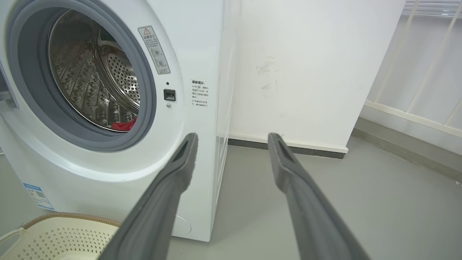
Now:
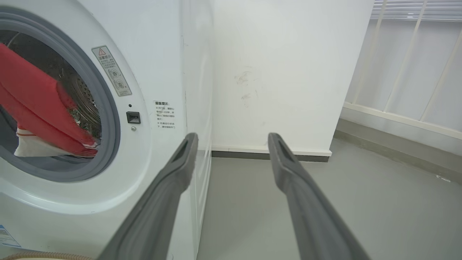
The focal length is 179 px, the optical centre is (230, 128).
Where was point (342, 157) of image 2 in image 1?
[358, 156]
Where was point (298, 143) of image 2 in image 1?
[315, 138]
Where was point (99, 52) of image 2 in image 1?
[144, 32]
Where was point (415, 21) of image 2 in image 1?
[450, 18]
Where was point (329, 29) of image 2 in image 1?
[358, 23]
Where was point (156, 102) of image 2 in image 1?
[192, 81]
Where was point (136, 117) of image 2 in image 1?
[172, 95]
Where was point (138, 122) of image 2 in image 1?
[173, 99]
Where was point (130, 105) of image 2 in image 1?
[167, 83]
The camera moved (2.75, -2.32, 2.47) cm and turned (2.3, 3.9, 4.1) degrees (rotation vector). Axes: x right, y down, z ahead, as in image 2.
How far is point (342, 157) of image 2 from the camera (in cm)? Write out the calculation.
In image 1: (358, 156)
Lens distortion: small
Corrected for the turn = (358, 156) rotated by (-2.3, -3.9, -4.1) degrees = (343, 154)
Shift in y = 154 − 157 = -3 px, too small to triangulate
Estimated depth ≈ 109.1 cm
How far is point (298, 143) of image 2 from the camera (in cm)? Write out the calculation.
In image 1: (315, 138)
Lens distortion: small
Corrected for the turn = (315, 138) rotated by (-2.3, -3.9, -4.1) degrees = (301, 139)
Shift in y = 139 − 143 = -4 px, too small to triangulate
Estimated depth ≈ 99.9 cm
